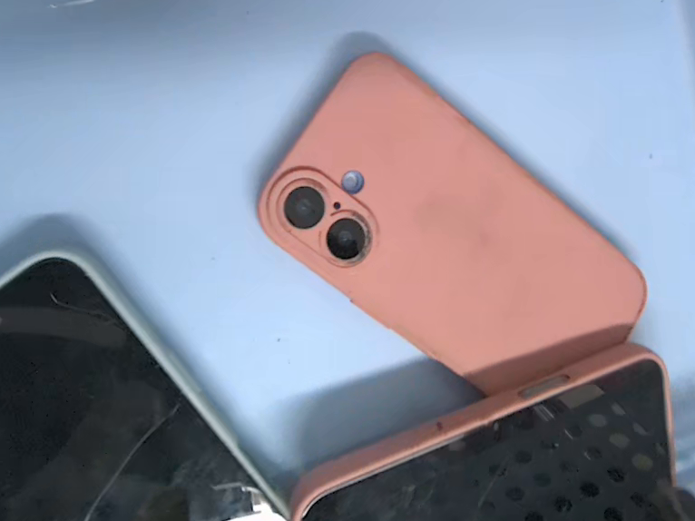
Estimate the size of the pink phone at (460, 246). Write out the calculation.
Real size: about 13.5 cm
Opposite edges: (305, 128), (596, 350)
Apparent size = sqrt((596 - 305)^2 + (350 - 128)^2) = 366 px
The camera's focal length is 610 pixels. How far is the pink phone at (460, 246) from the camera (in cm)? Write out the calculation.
Distance = focal length * real size / apparent size = 610 * 13.5 / 366 = 22.5 cm
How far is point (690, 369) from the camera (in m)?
0.26
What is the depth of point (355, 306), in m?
0.22
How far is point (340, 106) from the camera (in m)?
0.21
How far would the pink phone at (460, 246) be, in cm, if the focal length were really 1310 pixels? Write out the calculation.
Distance = focal length * real size / apparent size = 1310 * 13.5 / 366 = 48.3 cm
